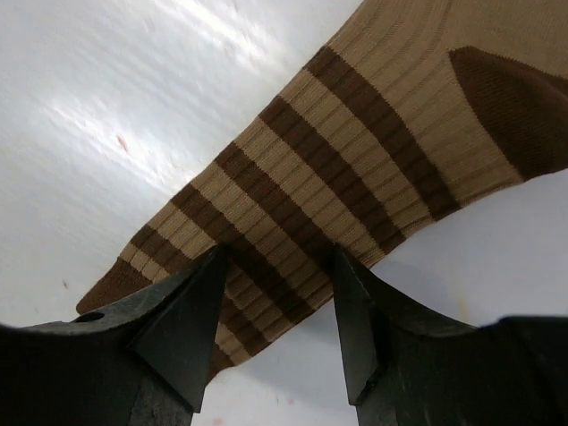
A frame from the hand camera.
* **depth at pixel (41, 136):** 5.6 inches
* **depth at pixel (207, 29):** 5.0 inches
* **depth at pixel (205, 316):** 4.5 inches
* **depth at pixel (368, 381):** 3.1 inches
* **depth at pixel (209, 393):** 7.0 inches
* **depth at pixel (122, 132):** 5.5 inches
